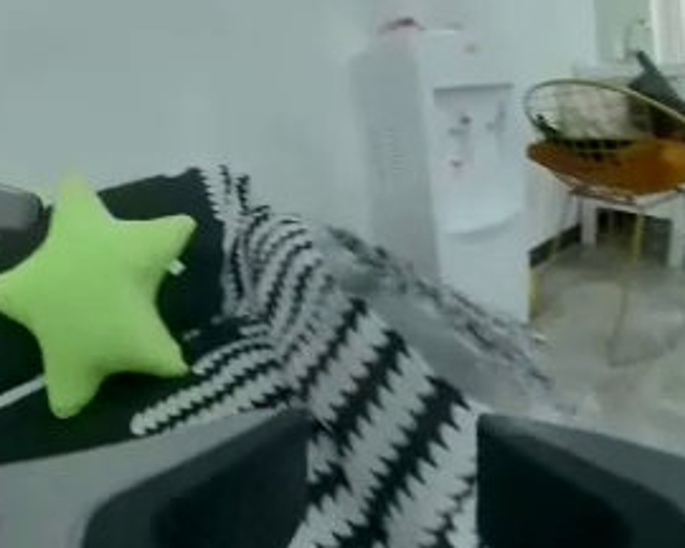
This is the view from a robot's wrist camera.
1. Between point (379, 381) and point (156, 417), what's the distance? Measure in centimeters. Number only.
33.9
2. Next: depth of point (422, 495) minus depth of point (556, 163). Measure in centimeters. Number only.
-65.3
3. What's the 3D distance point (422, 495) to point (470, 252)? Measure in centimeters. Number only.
62.4
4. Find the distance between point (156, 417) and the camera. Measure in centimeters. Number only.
49.4
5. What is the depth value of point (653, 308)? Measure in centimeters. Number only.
107.0
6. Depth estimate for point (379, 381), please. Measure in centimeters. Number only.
33.3
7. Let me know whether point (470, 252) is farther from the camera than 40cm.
Yes
